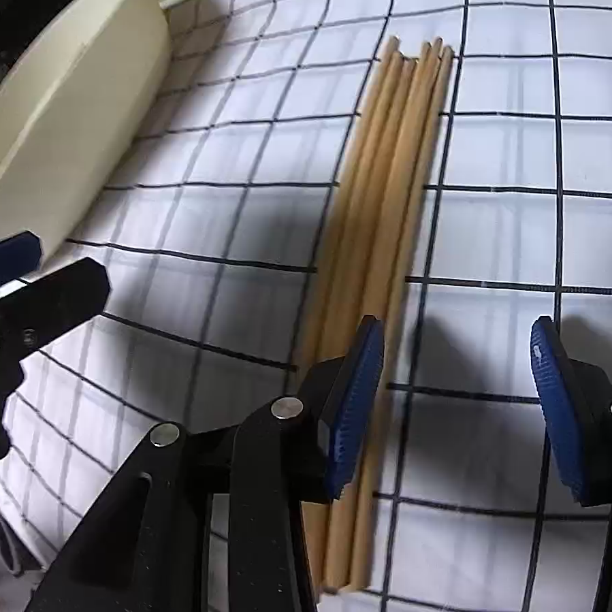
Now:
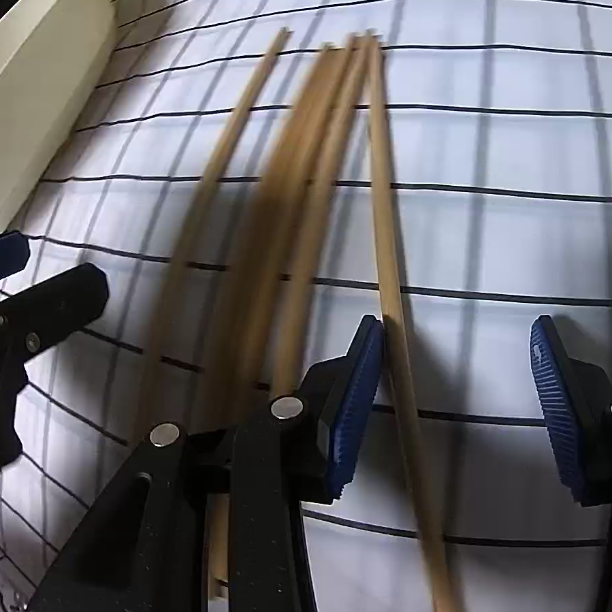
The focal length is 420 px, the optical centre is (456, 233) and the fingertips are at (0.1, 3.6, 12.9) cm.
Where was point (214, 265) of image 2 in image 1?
[304, 268]
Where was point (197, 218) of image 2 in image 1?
[283, 222]
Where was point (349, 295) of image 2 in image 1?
[443, 292]
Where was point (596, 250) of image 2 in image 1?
out of view
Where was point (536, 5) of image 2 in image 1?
[593, 13]
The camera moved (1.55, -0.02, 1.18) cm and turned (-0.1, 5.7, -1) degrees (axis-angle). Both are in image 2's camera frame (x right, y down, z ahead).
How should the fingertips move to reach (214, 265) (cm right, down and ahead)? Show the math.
Same point in image 1: (304, 268)
Lens distortion: too large to triangulate
Depth by eye: about 14.0 cm
Right of the camera: about -9.2 cm
Down from the camera: about 1.2 cm
From the fingertips = (right, down, depth) - fingertips = (-9.2, 1.2, 14.0) - (0.1, 3.6, 12.9) = (-9.3, -2.4, 1.1) cm
Is that point where the fingertips would close? no
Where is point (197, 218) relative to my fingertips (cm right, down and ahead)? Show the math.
Same point in image 1: (283, 222)
Lens distortion: too large to triangulate
Depth by eye: about 14.9 cm
Right of the camera: about -10.7 cm
Down from the camera: about -0.6 cm
From the fingertips = (right, down, depth) - fingertips = (-10.7, -0.6, 14.9) - (0.1, 3.6, 12.9) = (-10.8, -4.2, 2.0) cm
Is that point where the fingertips would close? no
